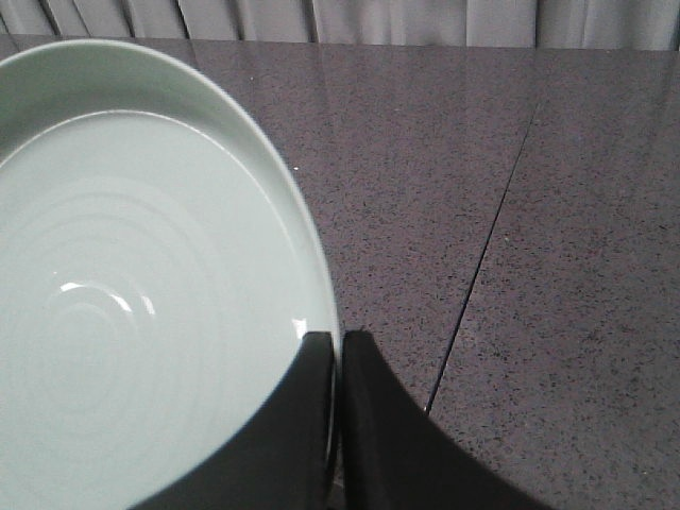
Which one is more distant from the lens: the spot at pixel (374, 48) or the plate located at (129, 299)?
Answer:
the spot at pixel (374, 48)
Is the spot at pixel (597, 427) at less than 60 cm from the camera?
Answer:
yes
distance from camera to the spot at pixel (40, 26), in centimeters?
Answer:
approx. 108.8 cm
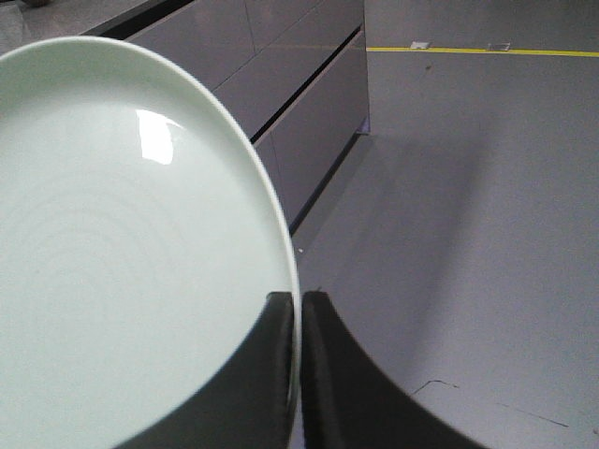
Which one is more distant from the lens: the spot at pixel (587, 36) or the plate located at (121, 253)?
Answer:
the spot at pixel (587, 36)
Is the spot at pixel (127, 258) at less than 30 cm from the camera?
Answer:
yes
distance from camera to the spot at pixel (213, 209), in centimeters?
Answer:
approx. 14.9 cm
